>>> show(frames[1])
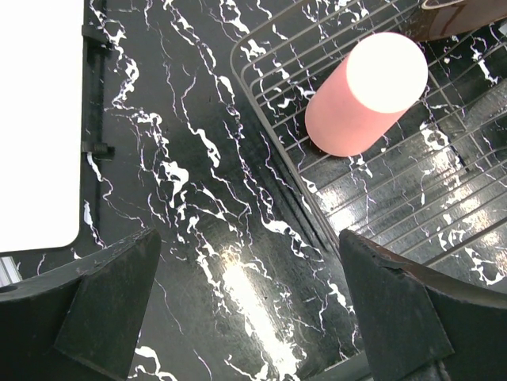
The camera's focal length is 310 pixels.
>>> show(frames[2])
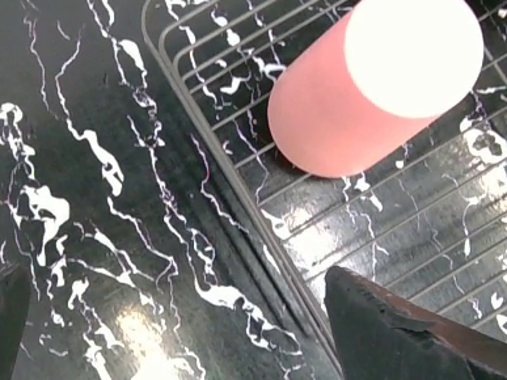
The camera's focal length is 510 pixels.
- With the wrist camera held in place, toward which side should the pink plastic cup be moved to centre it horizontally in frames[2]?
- Left
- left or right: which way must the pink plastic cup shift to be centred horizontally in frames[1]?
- Left
